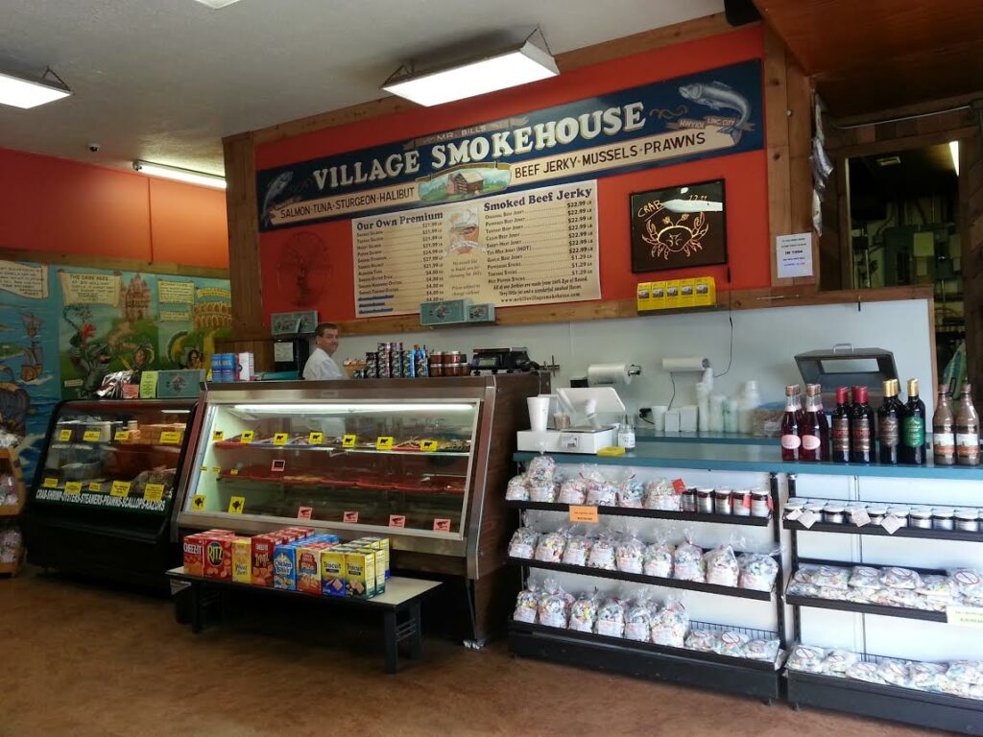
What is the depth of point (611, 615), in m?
3.545
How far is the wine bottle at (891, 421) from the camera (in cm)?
307.4
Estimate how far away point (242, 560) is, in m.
4.059
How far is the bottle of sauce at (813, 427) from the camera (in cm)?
328.7
